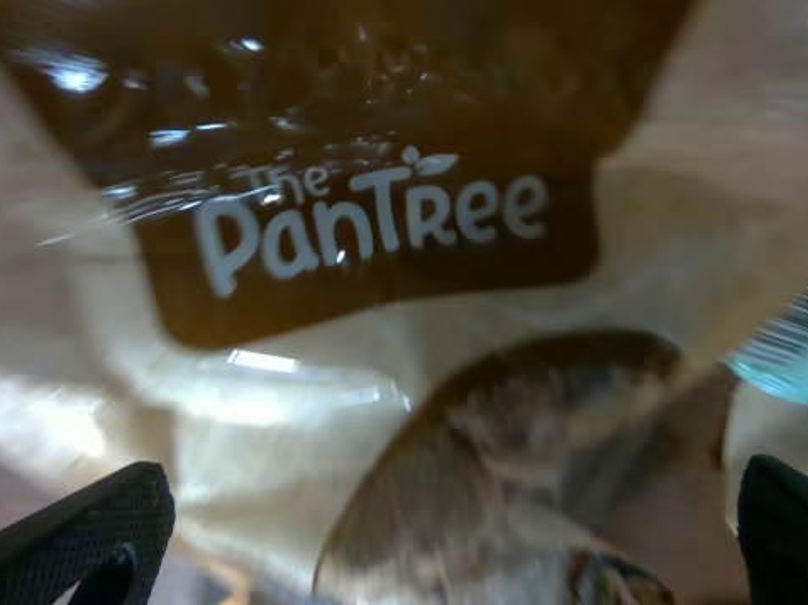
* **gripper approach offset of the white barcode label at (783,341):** 0.03 m
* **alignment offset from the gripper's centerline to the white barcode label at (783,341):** right by 0.07 m / up by 0.01 m
